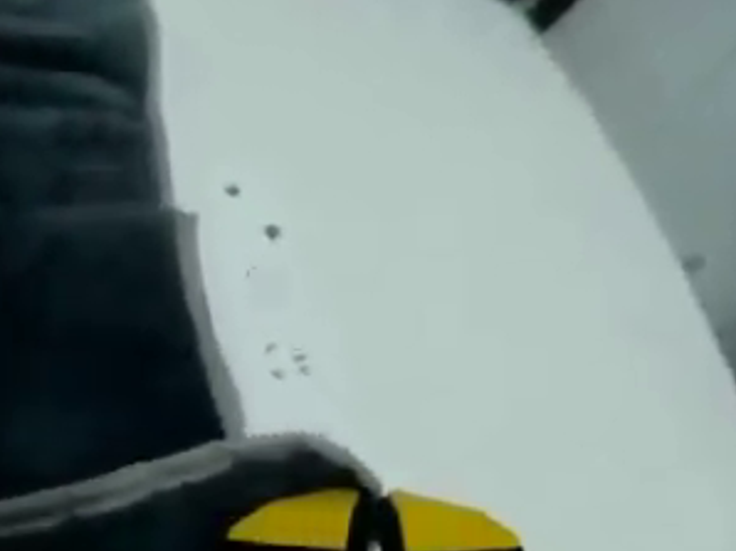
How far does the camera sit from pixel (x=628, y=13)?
1995 mm
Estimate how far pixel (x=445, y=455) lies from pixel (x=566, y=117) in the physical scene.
530 mm
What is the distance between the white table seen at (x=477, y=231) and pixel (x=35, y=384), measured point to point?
320 mm
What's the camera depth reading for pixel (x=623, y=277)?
501 mm
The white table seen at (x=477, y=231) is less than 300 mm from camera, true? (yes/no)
no
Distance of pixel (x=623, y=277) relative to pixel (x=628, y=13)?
2142 mm
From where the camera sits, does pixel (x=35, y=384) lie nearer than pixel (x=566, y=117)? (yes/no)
yes
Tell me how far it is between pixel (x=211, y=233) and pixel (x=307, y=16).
269 mm
